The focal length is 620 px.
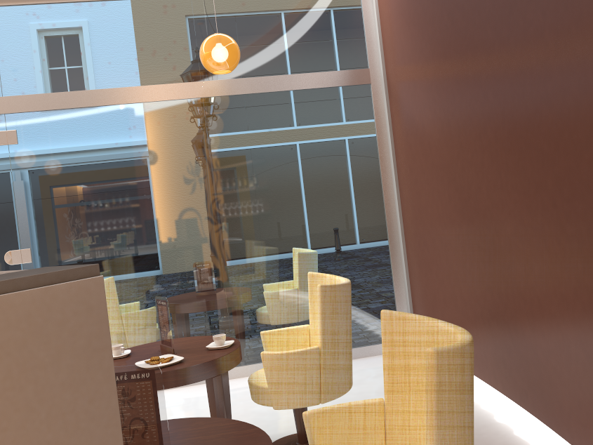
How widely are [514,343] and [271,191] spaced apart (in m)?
2.62

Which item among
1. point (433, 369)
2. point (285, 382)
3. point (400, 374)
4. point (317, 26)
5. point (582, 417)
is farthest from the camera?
point (317, 26)

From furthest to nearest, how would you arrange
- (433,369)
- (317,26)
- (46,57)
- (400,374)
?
(317,26), (46,57), (400,374), (433,369)

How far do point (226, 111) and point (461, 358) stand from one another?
13.4ft

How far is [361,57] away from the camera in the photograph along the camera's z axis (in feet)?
18.7

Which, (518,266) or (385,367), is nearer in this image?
(385,367)

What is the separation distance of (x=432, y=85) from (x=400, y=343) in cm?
271

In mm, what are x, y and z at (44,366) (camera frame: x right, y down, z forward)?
(-209, 120, 527)

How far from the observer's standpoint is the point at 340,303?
3.53 metres

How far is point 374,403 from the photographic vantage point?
2.43m

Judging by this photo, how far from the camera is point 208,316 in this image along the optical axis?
5.53 m

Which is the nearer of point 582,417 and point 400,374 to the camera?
point 400,374

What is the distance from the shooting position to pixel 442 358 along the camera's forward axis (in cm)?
178

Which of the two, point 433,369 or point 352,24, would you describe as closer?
point 433,369

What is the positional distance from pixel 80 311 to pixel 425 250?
4801mm

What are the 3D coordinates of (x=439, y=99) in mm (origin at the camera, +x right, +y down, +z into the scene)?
(1042, -896, 4478)

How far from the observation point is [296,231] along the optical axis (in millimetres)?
5632

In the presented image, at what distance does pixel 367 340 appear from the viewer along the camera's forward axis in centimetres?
574

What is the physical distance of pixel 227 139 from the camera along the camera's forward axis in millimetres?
5531

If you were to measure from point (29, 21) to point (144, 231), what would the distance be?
201 centimetres

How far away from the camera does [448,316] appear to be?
484 centimetres

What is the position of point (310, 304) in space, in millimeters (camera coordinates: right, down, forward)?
(93, 539, 4085)

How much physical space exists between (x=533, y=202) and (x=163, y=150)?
10.9 feet
